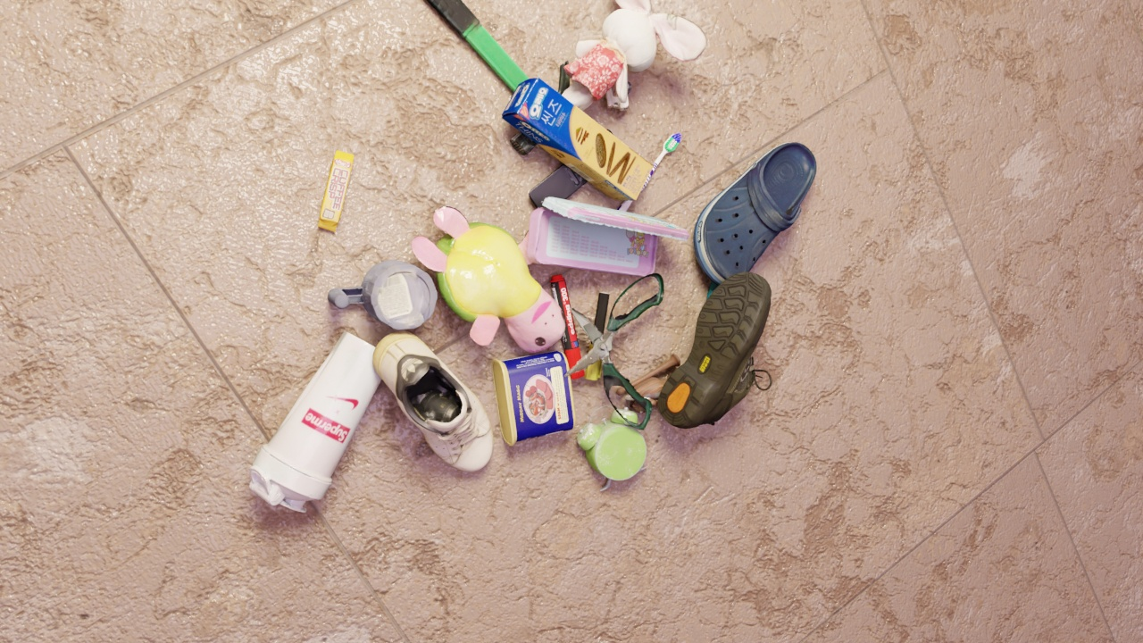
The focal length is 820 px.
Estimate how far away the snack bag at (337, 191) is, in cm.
102.0
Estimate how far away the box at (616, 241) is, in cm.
107.4
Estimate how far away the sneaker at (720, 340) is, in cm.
115.5
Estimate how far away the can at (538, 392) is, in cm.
110.9
